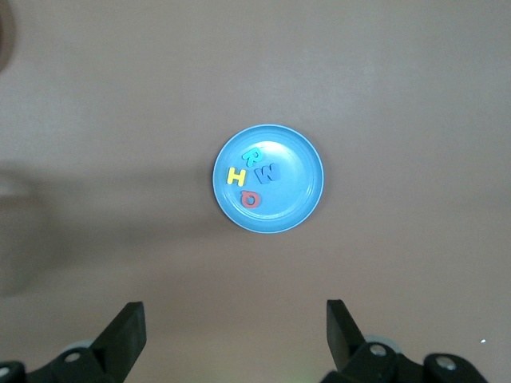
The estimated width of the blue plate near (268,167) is 19.5 cm.
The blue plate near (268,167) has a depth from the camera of 56.0 cm.
